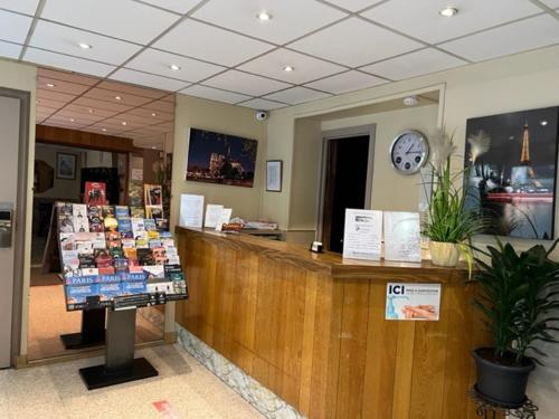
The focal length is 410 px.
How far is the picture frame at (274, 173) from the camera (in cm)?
491.4
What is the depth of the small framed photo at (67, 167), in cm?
499.6
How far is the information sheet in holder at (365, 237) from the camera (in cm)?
255.1
